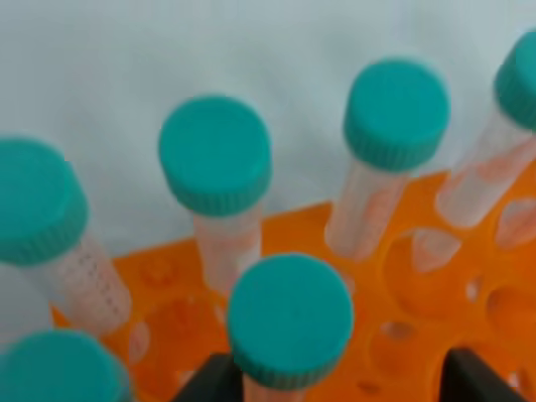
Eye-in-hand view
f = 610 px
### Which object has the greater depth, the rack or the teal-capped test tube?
the rack

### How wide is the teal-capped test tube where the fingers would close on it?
~0.018 m

